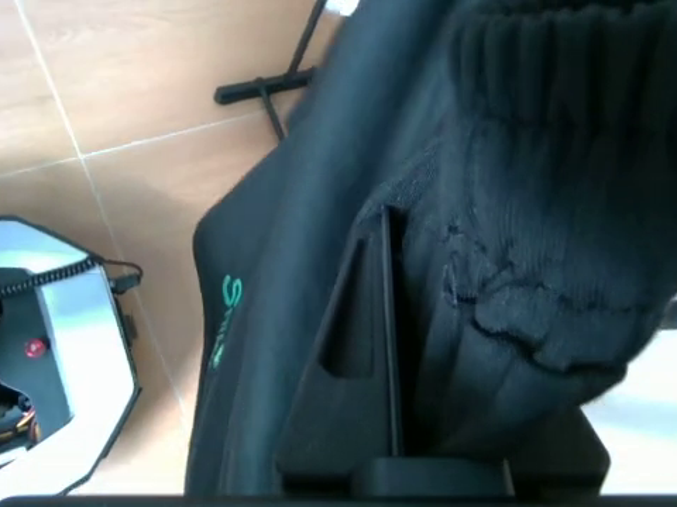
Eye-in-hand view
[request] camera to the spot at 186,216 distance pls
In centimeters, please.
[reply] 116 cm
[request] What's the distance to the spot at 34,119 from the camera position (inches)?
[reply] 42 in
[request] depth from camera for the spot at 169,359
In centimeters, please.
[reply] 109 cm
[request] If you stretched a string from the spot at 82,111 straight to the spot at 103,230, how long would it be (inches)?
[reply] 11 in
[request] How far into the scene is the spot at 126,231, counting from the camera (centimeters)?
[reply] 111 cm
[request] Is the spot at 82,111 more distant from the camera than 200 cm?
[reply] No
